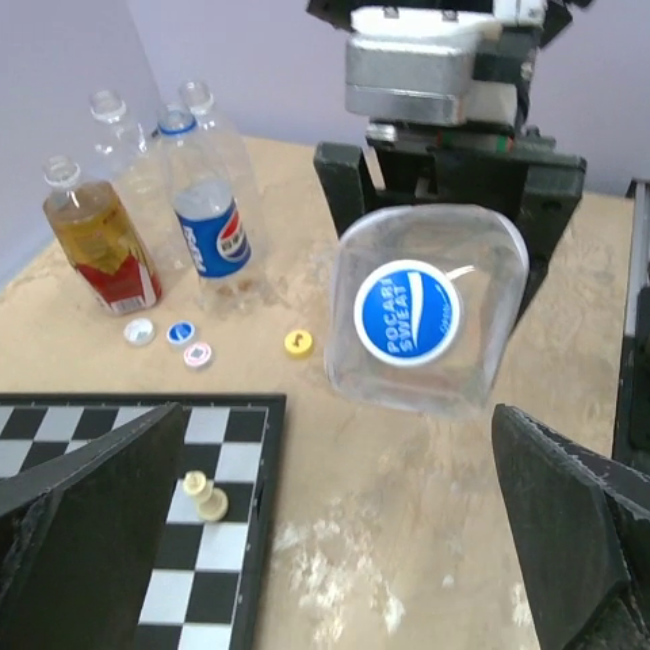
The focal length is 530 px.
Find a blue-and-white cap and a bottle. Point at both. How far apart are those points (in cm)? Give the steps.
Blue-and-white cap: at (408, 304), depth ≈ 14.2 cm
Bottle: at (87, 215), depth ≈ 49.8 cm
Offset in the image plane ≈ 29.3 cm
Depth offset = 49.8 - 14.2 = 35.6 cm
Straight-line distance = sqrt(offset in the image plane^2 + depth offset^2) = sqrt(29.3^2 + 35.6^2) = 46.1 cm
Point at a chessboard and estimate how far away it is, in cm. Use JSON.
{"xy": [201, 603], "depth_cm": 38.4}
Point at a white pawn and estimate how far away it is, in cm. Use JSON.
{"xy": [210, 500], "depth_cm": 41.0}
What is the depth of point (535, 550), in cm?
11.2
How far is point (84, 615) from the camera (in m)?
0.095
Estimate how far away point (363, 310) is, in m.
0.146
